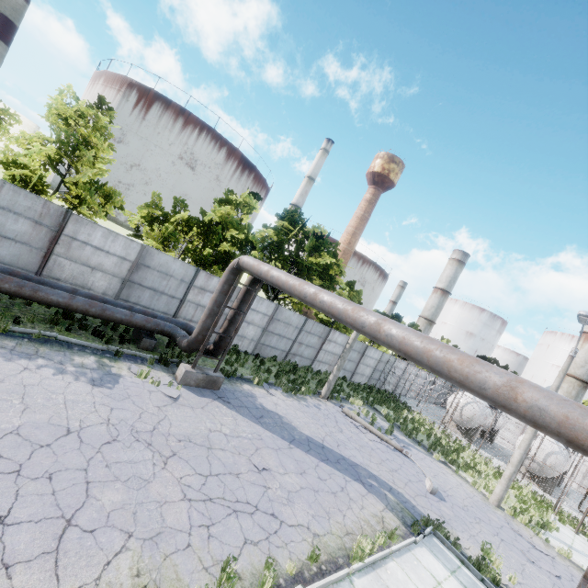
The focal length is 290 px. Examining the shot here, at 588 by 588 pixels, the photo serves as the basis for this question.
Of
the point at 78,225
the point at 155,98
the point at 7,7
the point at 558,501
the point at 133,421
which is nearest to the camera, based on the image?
the point at 133,421

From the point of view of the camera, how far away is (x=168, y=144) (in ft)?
221

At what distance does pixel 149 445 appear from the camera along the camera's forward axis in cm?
721

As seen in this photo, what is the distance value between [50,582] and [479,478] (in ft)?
71.3

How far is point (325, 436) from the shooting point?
41.9ft

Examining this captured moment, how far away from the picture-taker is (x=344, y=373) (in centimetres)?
2614

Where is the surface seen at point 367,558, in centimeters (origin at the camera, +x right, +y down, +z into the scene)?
(181, 648, 721)

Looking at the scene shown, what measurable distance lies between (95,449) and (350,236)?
6601 cm

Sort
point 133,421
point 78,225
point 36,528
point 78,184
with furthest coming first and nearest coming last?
point 78,184
point 78,225
point 133,421
point 36,528

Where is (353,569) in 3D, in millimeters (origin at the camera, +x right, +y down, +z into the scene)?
(1307, 6069, 6484)

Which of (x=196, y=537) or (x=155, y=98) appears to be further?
(x=155, y=98)

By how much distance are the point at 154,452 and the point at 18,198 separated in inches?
418

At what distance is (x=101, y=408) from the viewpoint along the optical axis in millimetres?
7609

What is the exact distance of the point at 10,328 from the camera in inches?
339

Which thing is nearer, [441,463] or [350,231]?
[441,463]

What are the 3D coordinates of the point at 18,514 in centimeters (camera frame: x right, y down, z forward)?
(-421, 338, 450)

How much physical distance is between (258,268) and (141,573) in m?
7.48

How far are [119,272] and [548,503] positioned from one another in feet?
95.5

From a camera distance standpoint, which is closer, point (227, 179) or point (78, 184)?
point (78, 184)

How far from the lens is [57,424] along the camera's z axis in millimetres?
6438

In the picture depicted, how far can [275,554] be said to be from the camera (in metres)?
6.04

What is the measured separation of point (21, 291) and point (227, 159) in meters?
73.9

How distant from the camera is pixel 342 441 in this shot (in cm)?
1318
